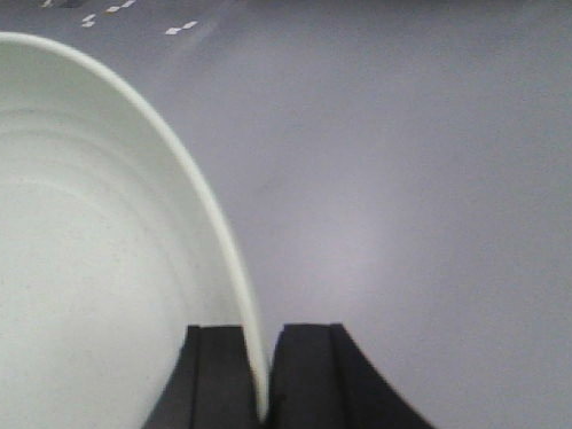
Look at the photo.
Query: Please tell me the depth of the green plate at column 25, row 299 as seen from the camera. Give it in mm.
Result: about 159 mm
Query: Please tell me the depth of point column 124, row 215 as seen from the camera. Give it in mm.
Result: about 150 mm
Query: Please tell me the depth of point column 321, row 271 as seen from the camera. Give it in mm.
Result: about 1333 mm
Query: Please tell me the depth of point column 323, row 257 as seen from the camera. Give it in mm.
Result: about 1353 mm
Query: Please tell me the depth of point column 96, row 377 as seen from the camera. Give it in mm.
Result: about 151 mm
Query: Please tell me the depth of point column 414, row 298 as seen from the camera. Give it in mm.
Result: about 1209 mm
